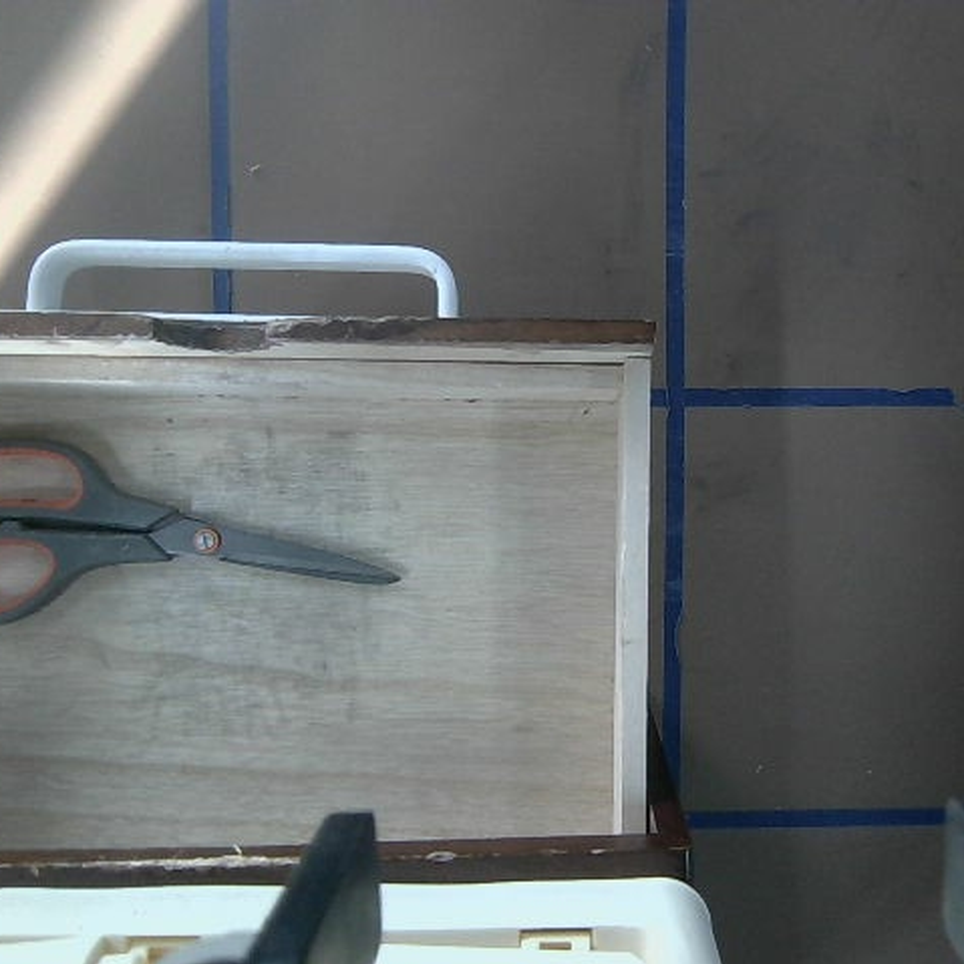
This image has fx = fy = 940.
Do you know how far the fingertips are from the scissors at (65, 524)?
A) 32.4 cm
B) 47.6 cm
A
